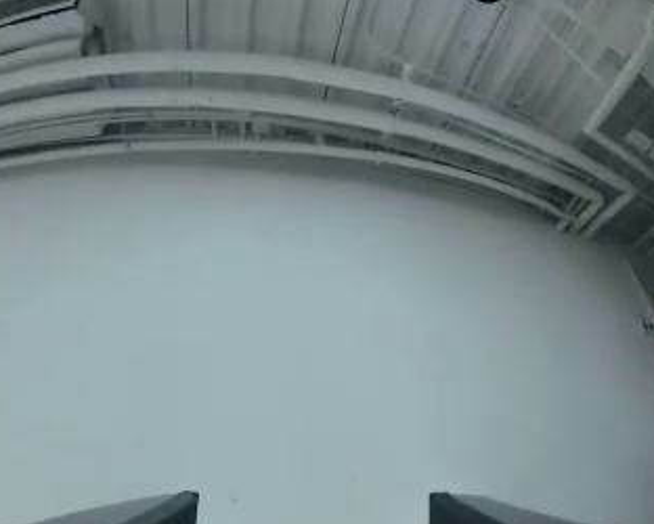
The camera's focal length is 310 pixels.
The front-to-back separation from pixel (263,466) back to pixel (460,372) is 344 mm.
